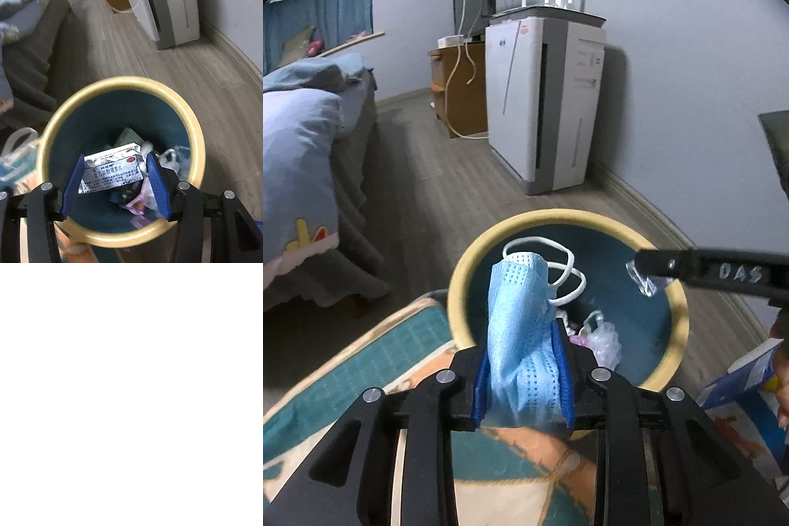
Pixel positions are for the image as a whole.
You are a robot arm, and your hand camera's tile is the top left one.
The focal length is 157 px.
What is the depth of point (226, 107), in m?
0.420
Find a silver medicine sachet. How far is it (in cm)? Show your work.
Position in the image: (112, 170)
Endpoints: (104, 150), (114, 187)
Size in the image = √((114 − 104)² + (187 − 150)²) = 38 px
Actual size ≈ 3.1 cm
Distance = focal length × actual size ÷ size in the image = 157 × 3.1 ÷ 38 = 12.8 cm
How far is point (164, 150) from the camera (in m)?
0.364
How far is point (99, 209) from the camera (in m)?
0.284
